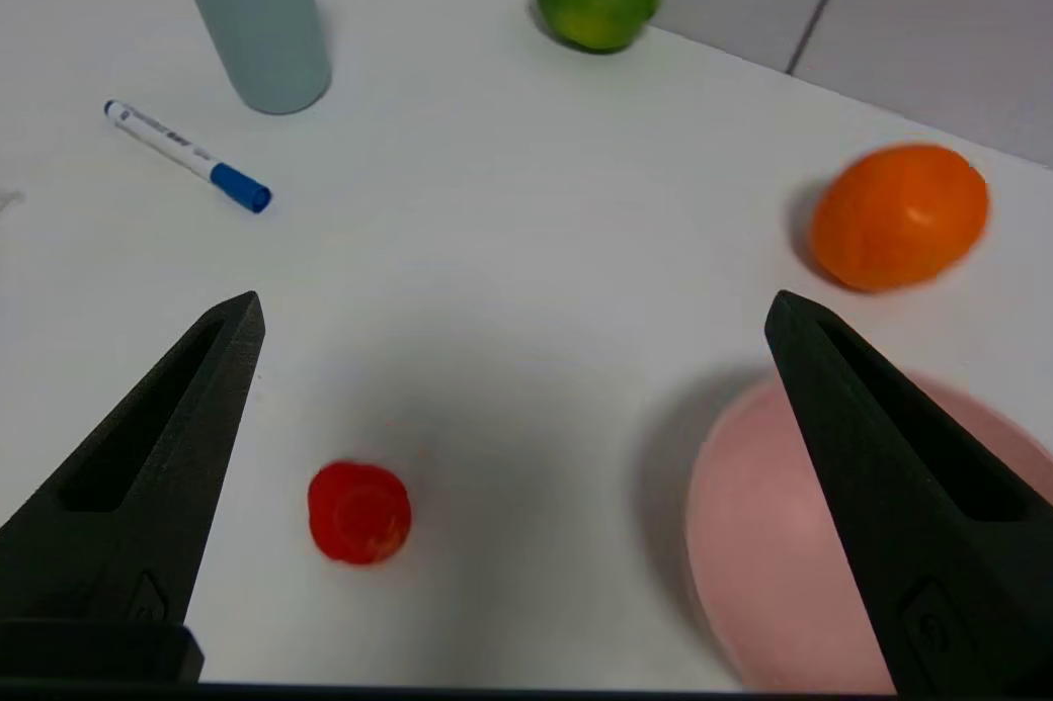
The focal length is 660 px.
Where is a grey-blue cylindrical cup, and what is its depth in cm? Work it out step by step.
Pixel: (259, 11)
Endpoints: (215, 48), (320, 22)
Size in pixels = √((320 - 215)² + (48 - 22)²) = 108 px
True size ≈ 6.6 cm
Depth = focal length · true size / size in pixels = 660 · 6.6 / 108 = 40.3 cm
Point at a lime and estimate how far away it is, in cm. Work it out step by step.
Pixel: (596, 6)
Endpoints: (541, 11), (655, 11)
Size in pixels = 655 - 541 = 114 px
True size ≈ 7.8 cm
Depth = focal length · true size / size in pixels = 660 · 7.8 / 114 = 45.2 cm
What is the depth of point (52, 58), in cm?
48.8
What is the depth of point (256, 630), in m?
0.294
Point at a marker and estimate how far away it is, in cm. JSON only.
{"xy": [250, 193], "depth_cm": 39.9}
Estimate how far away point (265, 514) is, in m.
0.320
